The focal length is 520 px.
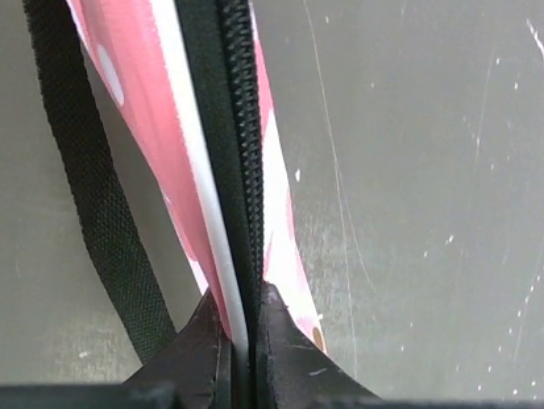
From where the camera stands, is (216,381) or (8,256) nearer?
(216,381)

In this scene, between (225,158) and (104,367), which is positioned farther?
(104,367)

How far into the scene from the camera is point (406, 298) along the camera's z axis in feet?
1.10

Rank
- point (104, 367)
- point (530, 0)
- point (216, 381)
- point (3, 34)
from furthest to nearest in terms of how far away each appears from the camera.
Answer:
1. point (530, 0)
2. point (104, 367)
3. point (3, 34)
4. point (216, 381)

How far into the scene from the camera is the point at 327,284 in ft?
1.04

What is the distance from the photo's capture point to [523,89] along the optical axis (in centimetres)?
33.9

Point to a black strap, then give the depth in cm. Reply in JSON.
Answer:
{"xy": [92, 177], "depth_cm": 26.6}

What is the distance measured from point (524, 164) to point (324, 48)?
15.9cm

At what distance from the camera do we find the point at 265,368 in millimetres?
87

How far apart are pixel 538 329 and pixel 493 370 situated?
0.04 metres

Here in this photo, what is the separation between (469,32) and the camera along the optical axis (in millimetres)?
321

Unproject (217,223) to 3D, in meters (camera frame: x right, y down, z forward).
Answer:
(-0.010, 0.004, 0.098)

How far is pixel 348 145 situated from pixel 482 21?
0.12 metres

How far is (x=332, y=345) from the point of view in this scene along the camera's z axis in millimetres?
324

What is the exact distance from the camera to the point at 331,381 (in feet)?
0.27

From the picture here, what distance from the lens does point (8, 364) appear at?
0.881 ft

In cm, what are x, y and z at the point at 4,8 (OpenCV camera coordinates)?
(-13.2, -9.7, 25.0)

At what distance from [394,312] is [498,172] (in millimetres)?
112
